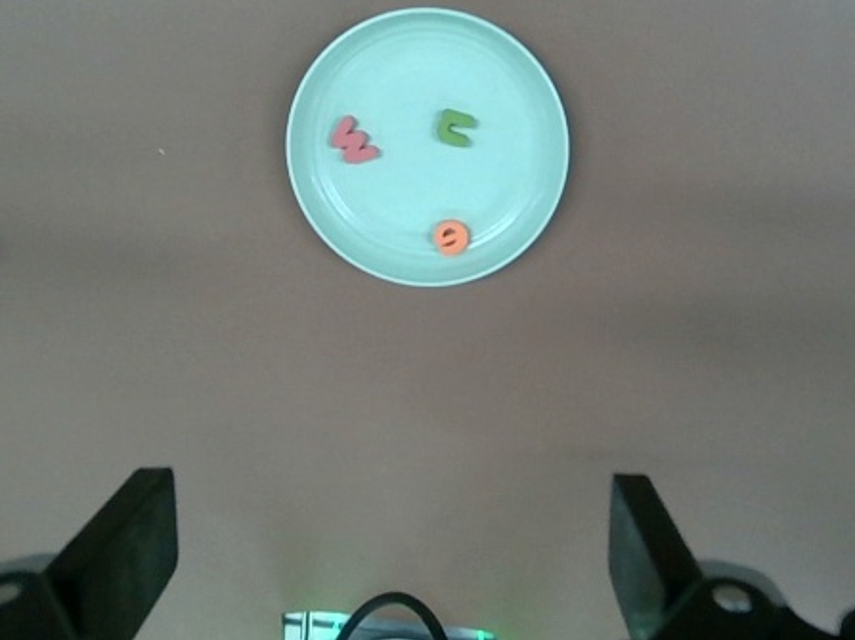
In reality, the blue plate at (x=412, y=69) is 197 mm wide.
From the lens, the blue plate at (x=412, y=69) is about 525 mm away.
